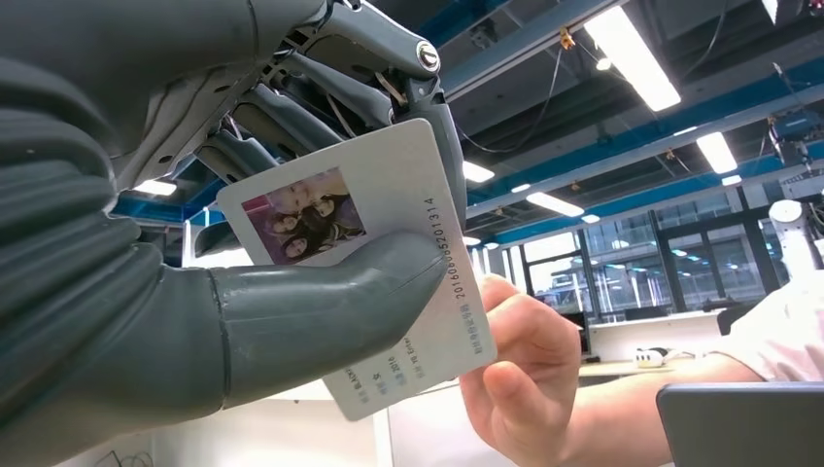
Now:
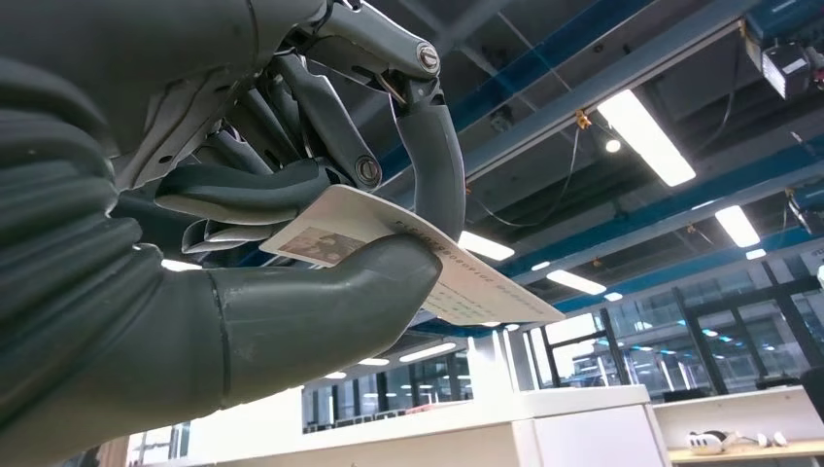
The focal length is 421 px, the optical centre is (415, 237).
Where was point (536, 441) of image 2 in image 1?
[397, 414]
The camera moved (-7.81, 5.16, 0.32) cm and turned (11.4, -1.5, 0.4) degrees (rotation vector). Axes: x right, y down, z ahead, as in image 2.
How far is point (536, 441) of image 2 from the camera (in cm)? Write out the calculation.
Same point in image 1: (397, 414)
Lens distortion: small
With the camera's turn undone = (397, 414) rotated by (-11.4, 1.5, -0.4) degrees = (408, 523)
Shift in x = 408 - 536 = -128 px
Pixels from centre = 408 - 415 = -7 px
Depth = (focal length * move right - pixels from centre * move ahead) / shift = (421 * (-7.81) - (-7) * 0.32) / (-128) = (-3288.01 - (-2.24)) / (-128) = -3285.77 / (-128) = 25.7 cm
